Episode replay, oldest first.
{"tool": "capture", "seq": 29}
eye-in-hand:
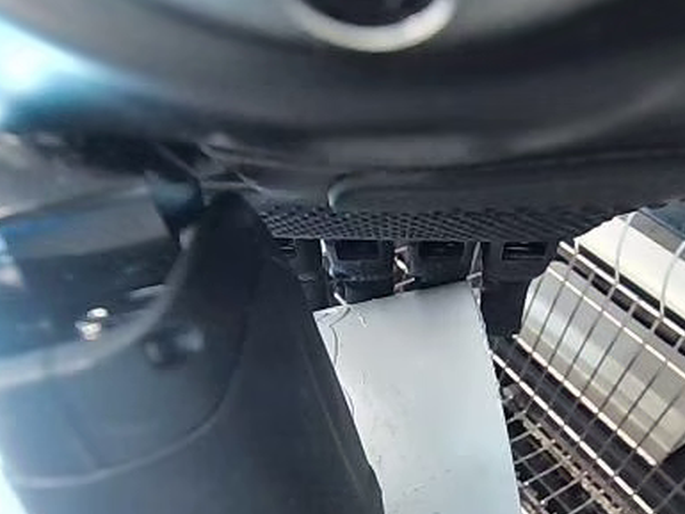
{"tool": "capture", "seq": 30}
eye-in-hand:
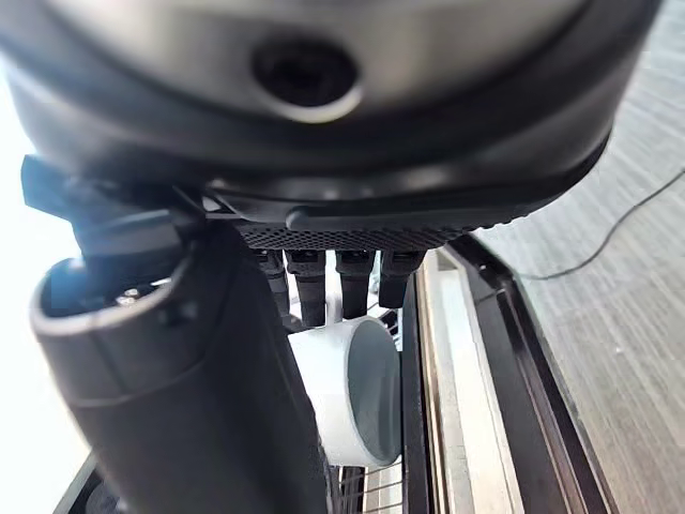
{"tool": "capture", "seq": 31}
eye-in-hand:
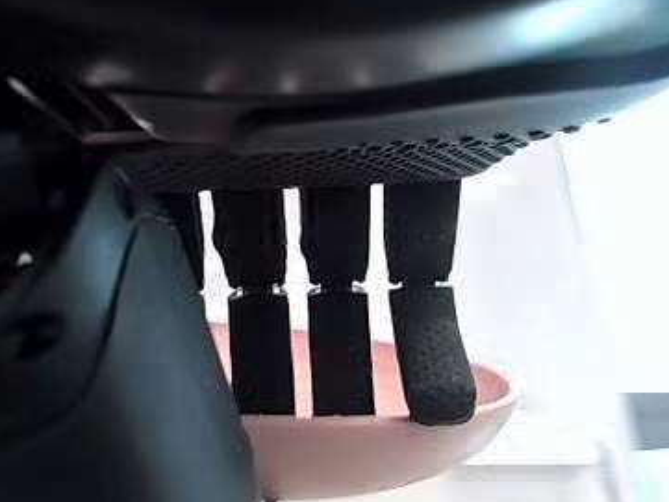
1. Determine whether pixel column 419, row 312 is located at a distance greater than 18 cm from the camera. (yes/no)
no
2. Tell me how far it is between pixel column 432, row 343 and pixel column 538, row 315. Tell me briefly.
Just about 75.6 cm.
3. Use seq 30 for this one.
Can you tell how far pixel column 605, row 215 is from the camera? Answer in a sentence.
That's 82.9 cm.
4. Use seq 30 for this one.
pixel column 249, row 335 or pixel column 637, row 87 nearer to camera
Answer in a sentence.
Pixel column 249, row 335 is closest.
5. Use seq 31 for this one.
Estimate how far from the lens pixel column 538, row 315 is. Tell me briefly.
Close to 83.6 cm.
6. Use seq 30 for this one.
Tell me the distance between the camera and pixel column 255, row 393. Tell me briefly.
6.0 cm.
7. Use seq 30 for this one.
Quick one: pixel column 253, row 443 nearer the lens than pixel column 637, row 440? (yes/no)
yes
